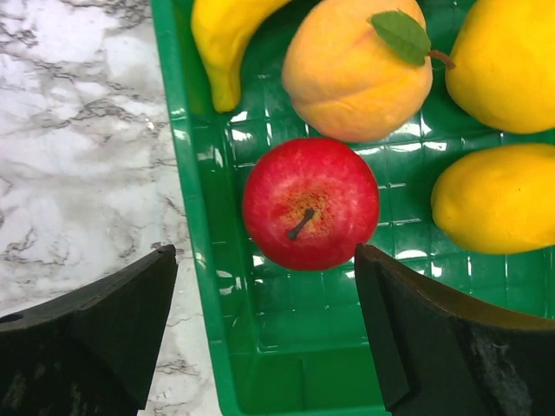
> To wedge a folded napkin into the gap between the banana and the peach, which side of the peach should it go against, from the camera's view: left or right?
left
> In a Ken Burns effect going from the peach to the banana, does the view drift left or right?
left
